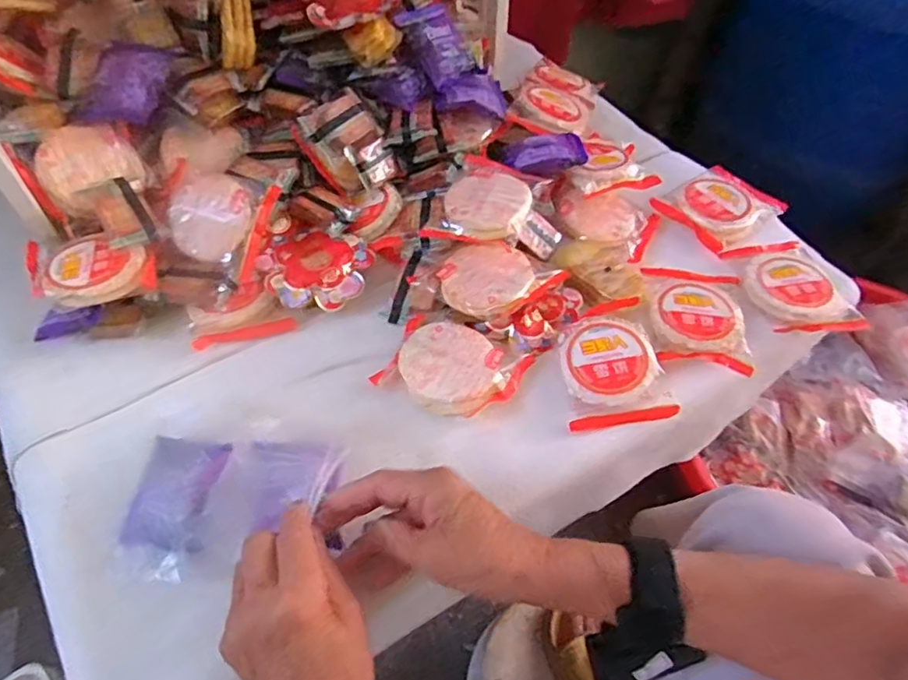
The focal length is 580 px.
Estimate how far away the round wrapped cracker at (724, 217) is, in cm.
59.5
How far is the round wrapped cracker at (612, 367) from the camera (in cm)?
47.8
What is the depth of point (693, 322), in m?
0.51
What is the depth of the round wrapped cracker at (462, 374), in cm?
47.8
